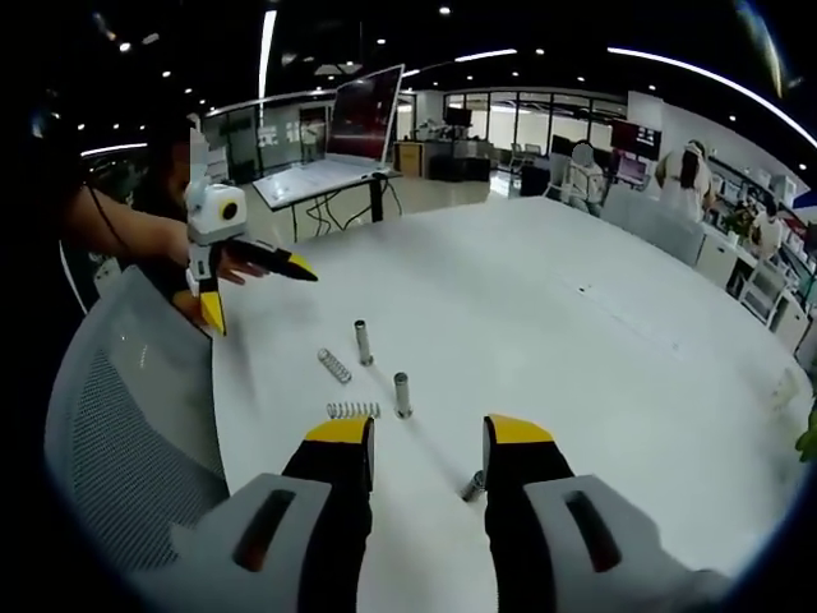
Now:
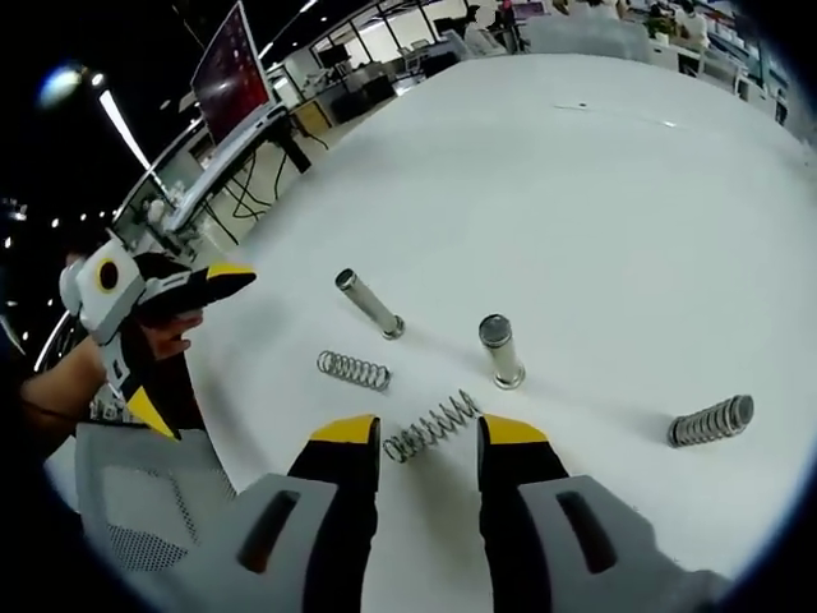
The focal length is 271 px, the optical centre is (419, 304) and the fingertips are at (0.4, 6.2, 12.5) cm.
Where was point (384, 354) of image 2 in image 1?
[354, 368]
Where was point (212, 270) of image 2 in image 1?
[293, 257]
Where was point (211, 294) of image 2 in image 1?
[280, 268]
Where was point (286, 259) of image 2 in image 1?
[330, 278]
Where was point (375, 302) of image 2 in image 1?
[366, 343]
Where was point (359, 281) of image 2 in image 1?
[365, 329]
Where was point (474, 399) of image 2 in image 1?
[380, 410]
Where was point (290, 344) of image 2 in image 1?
[307, 334]
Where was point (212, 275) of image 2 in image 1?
[292, 260]
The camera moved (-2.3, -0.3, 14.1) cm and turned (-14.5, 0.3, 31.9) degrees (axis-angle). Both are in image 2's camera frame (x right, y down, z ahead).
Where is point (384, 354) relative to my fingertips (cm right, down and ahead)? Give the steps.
Same point in image 1: (354, 368)
Lens distortion: too large to triangulate
Depth by eye ≈ 17.1 cm
Right of the camera = (x - centre x) · depth / focal length = (384 - 419) · 17.1 / 271 = -2.2 cm
Down from the camera = (y - centre y) · depth / focal length = (354 - 304) · 17.1 / 271 = 3.2 cm
From the fingertips = (right, down, depth) - fingertips = (-2.2, 3.2, 17.1) - (0.4, 6.2, 12.5) = (-2.6, -3.0, 4.6) cm
If I closed now, would that point be between the fingertips? no
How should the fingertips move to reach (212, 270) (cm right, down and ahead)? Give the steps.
Same point in image 1: (293, 257)
Lens distortion: too large to triangulate
Depth by eye ≈ 19.0 cm
Right of the camera ≈ -18.6 cm
Down from the camera ≈ -3.1 cm
From the fingertips = (right, down, depth) - fingertips = (-18.6, -3.1, 19.0) - (0.4, 6.2, 12.5) = (-19.0, -9.3, 6.5) cm
If I closed now, would that point be between the fingertips? no
